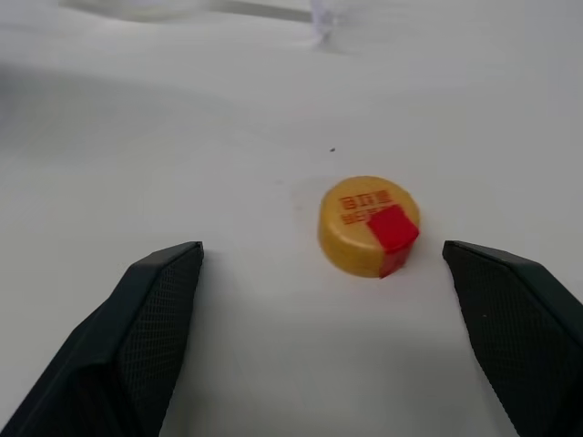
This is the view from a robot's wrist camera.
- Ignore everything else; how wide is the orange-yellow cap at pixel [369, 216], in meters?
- 0.026 m
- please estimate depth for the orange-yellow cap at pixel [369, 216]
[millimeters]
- 97 mm, roughly.
